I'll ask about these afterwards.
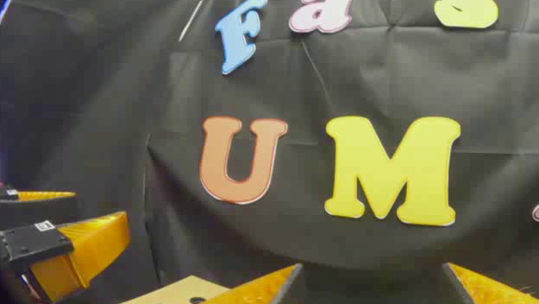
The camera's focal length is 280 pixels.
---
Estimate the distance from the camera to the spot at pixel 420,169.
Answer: 23.8 inches
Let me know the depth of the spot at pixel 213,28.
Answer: 43.9 inches
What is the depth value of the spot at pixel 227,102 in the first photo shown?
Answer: 37.9 inches
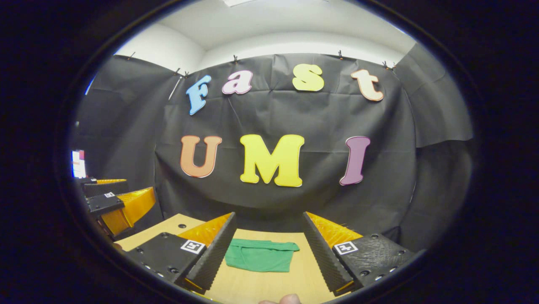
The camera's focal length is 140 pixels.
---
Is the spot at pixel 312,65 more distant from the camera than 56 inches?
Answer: no
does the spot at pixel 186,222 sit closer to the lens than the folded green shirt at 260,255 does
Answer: no
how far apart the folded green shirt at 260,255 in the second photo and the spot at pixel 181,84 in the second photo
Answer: 62.8 inches
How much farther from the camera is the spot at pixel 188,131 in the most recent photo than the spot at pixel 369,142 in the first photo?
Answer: 5.4 inches
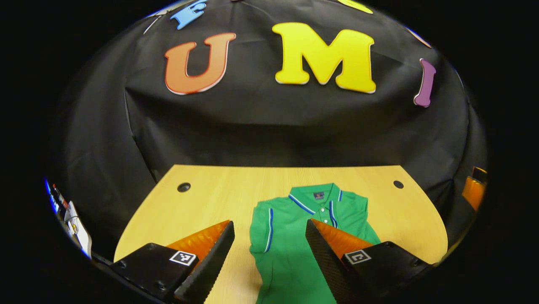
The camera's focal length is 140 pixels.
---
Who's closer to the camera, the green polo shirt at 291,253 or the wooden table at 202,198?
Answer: the green polo shirt
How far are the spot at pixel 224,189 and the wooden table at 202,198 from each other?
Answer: 3.0 inches
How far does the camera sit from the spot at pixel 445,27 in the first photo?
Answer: 24.4 inches
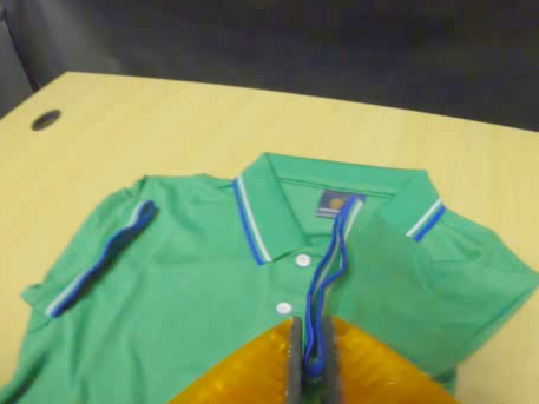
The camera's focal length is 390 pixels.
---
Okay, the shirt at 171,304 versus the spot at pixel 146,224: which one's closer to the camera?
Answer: the shirt at 171,304
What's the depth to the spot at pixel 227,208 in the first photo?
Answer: 34.6 inches
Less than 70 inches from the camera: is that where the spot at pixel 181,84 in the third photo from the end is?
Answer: yes
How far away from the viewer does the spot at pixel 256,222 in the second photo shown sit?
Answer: 29.2 inches
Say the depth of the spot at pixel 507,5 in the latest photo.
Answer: 10.1 inches
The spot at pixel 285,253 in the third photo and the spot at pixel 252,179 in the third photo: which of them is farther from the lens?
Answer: the spot at pixel 252,179 in the third photo
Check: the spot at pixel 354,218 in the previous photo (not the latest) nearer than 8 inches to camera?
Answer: no
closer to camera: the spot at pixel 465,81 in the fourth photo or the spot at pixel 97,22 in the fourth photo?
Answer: the spot at pixel 465,81 in the fourth photo
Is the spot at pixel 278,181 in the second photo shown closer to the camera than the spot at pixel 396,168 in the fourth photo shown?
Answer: no
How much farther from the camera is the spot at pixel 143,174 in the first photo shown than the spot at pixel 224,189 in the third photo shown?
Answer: 24.2 inches
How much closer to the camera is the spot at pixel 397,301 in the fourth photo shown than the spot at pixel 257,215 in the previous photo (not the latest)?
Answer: 3.1 inches
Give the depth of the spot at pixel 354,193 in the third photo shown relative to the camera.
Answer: 13.5 inches
